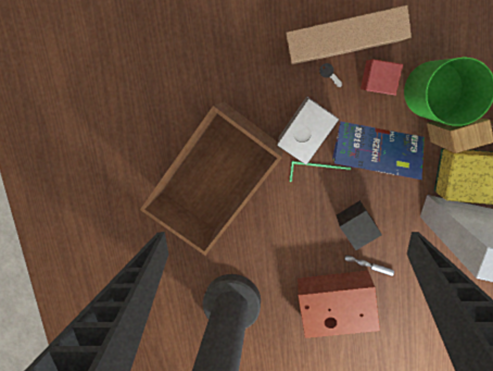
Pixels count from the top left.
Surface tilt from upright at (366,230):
90°
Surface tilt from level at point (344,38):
0°
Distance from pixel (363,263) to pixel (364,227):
3.2 inches
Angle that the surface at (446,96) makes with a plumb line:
90°
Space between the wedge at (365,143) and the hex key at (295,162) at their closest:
0.3 inches
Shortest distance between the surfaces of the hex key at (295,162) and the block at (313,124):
0.4 inches
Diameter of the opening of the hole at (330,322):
0.8 inches
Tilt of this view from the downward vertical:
19°
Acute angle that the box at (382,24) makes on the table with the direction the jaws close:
11°
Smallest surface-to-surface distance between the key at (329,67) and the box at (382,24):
0.3 inches
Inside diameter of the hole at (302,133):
0.9 inches
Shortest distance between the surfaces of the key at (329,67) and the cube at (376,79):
1.0 inches
